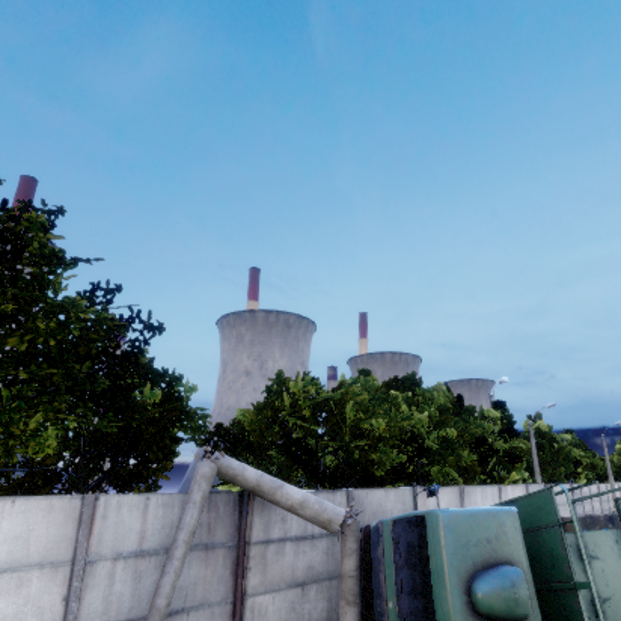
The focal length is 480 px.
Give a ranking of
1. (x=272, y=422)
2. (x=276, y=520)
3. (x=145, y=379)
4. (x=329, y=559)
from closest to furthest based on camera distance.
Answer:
1. (x=276, y=520)
2. (x=329, y=559)
3. (x=145, y=379)
4. (x=272, y=422)

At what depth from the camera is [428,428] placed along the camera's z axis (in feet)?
59.6

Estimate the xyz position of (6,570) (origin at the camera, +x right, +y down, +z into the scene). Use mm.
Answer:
(-4090, 3624, 7348)

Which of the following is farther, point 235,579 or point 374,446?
point 374,446

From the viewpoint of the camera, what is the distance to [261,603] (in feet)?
31.3

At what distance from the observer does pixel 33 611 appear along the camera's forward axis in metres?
7.41

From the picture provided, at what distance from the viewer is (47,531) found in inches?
306

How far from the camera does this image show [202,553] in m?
9.14

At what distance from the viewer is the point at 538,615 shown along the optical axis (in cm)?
775

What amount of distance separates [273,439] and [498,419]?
13.9 m

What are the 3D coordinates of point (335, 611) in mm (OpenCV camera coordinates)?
(648, 6716, 10727)

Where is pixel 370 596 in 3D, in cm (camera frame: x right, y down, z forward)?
(127, 573, 954)

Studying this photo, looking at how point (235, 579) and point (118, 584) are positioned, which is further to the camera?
point (235, 579)

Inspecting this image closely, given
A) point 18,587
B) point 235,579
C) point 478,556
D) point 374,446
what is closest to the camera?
point 18,587

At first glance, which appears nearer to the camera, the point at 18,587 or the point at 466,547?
the point at 18,587

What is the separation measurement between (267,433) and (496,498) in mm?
8886

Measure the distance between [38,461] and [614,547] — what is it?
14.1 meters

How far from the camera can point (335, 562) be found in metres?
11.0

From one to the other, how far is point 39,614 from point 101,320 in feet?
19.0

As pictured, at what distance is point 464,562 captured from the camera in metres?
7.91

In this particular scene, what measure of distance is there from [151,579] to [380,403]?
12046mm

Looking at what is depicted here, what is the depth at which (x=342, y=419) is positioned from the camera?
15555mm

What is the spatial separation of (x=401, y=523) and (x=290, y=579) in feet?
9.07
